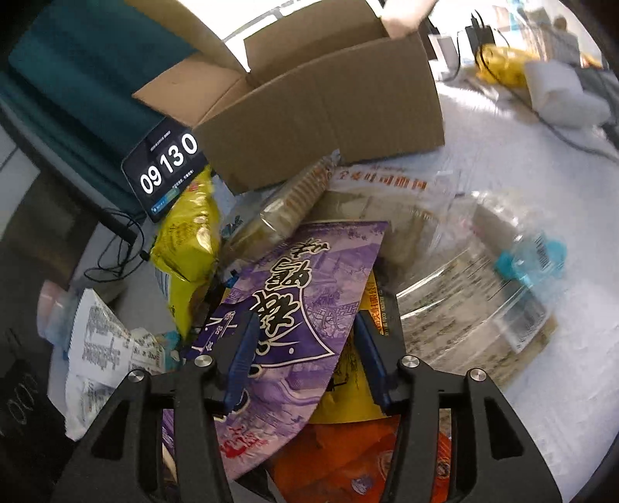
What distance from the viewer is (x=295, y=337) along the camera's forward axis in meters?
0.110

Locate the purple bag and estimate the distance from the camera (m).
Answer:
(302, 279), 0.140 m

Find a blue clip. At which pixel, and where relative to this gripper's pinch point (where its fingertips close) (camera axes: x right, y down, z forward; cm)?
(503,271), offset (11.6, -2.5, -2.4)

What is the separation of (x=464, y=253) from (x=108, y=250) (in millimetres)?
707

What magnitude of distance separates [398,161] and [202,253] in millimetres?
209

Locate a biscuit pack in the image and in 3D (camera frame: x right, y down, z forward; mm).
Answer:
(290, 209), at (-11, -31, 170)

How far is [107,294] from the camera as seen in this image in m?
0.363

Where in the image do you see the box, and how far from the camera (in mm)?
(321, 105), 192 mm

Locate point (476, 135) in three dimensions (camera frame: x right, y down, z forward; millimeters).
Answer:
(193, -133, 194)

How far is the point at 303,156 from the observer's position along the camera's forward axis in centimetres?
24.0

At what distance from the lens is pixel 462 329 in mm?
99

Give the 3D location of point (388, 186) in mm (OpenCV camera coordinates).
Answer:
(69, -56, 185)

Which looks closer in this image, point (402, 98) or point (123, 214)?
point (402, 98)

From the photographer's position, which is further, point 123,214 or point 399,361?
point 123,214

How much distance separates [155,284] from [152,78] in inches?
16.01

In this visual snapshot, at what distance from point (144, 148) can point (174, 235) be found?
392 millimetres

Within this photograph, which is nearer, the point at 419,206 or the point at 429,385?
the point at 429,385

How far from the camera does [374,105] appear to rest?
0.594 ft

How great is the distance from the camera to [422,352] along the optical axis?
0.331 feet

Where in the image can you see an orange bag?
(341,457)

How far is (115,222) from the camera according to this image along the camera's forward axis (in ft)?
1.638

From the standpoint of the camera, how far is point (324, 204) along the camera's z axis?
0.211 meters
